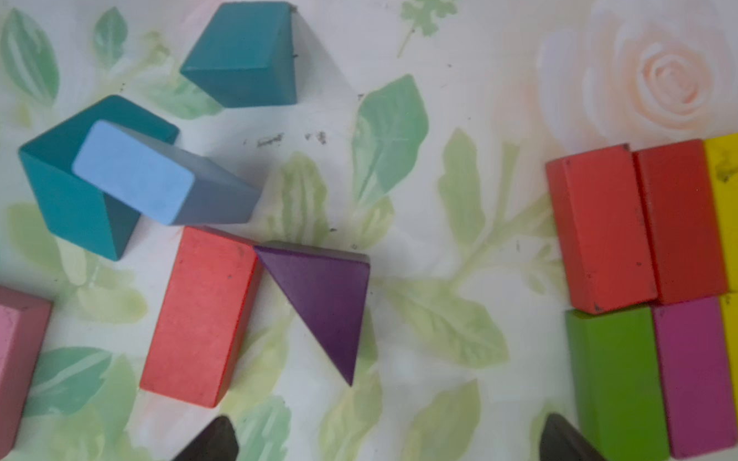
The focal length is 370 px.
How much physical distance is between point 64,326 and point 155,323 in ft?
0.12

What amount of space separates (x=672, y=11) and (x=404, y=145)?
133mm

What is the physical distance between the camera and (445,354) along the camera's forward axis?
161 millimetres

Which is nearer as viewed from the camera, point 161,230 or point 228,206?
point 228,206

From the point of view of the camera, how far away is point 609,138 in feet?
0.52

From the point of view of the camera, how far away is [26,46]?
0.510ft

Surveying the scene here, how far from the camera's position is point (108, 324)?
16.0cm

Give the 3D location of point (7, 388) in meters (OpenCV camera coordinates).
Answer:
(-0.136, 0.055, 0.148)

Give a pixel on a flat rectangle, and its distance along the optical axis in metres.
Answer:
(676, 286), 0.146 metres

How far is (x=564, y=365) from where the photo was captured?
162mm

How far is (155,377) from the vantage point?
0.15 metres

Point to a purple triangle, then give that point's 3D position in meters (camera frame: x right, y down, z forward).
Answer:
(325, 297), at (-0.015, 0.022, 0.131)

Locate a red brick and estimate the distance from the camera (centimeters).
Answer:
[201, 316], 14.6 centimeters

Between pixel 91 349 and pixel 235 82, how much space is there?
12.0cm

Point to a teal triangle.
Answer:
(245,53)

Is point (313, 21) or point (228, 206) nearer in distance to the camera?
point (228, 206)

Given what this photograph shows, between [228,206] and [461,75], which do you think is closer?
[228,206]

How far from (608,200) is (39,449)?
251 mm

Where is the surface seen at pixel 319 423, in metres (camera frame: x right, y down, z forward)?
(-0.021, 0.076, 0.162)

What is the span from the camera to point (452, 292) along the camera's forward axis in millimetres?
160

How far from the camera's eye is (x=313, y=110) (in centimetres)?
15.7

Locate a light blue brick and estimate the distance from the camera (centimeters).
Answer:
(134, 172), 9.9 centimeters
